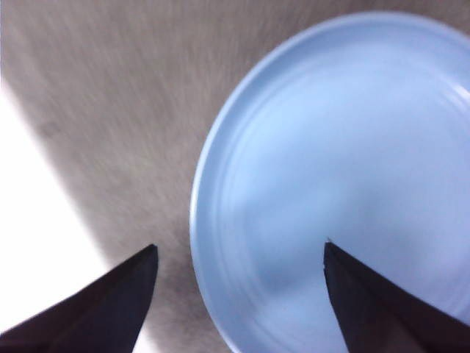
tool-frame move to the blue plate at 340,141 ... 5 cm to the right, 3 cm up and 6 cm forward
